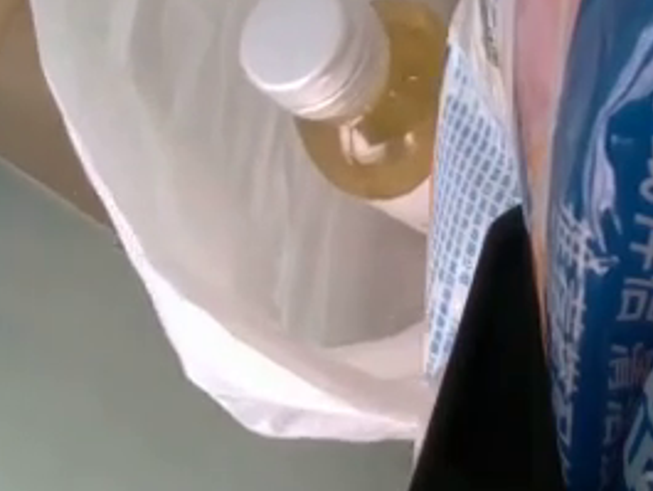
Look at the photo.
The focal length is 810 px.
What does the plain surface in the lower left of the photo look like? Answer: It is a smooth, plain grey-green surface.
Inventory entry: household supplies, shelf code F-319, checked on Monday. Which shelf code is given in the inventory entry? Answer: Shelf code F-319
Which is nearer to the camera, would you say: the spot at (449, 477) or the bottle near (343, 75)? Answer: the spot at (449, 477)
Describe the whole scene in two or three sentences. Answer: An open white plastic bag holds a clear bottle of yellowish liquid with a pale cap. Next to it are a blue-and-white patterned item and shiny blue packaging with white Chinese characters. A dark, tapered shape juts up from the bottom edge in front of them.
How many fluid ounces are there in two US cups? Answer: Two US cups equal 16 US fluid ounces.
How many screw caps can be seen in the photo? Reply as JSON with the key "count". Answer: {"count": 1}
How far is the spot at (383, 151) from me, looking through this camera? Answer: 24.9 centimetres
